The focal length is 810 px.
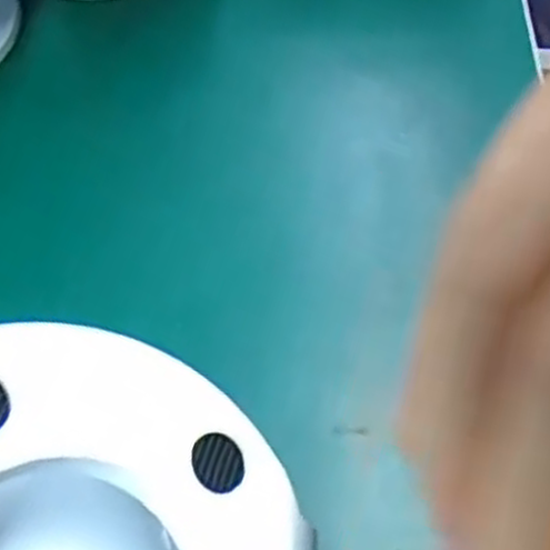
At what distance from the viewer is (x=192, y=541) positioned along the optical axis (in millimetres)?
136

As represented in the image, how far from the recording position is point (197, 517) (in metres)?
0.137

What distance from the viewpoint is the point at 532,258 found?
0.088 meters

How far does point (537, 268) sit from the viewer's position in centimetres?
8.7

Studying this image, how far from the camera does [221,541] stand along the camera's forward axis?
0.453 ft

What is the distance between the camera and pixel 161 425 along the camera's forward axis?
0.457 feet
